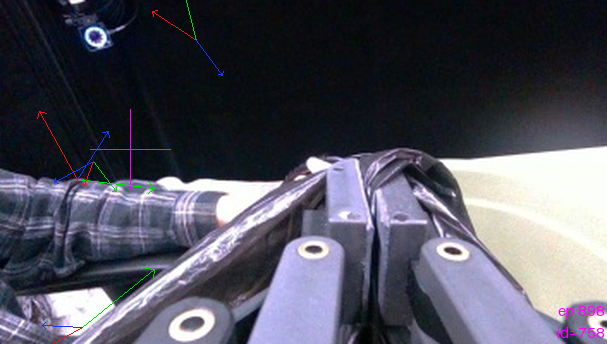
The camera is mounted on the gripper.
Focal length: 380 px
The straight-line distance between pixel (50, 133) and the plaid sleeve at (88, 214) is eighty centimetres.
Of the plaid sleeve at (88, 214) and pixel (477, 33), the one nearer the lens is the plaid sleeve at (88, 214).
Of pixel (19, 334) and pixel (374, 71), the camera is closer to pixel (19, 334).
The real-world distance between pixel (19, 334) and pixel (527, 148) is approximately one hundred fifty centimetres.
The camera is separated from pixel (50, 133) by one hundred twelve centimetres.
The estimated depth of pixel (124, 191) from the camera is fifty centimetres.
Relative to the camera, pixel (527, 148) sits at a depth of one hundred thirty-five centimetres.
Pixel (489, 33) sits one hundred eleven centimetres from the camera.
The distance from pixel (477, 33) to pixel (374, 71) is thirty-four centimetres.
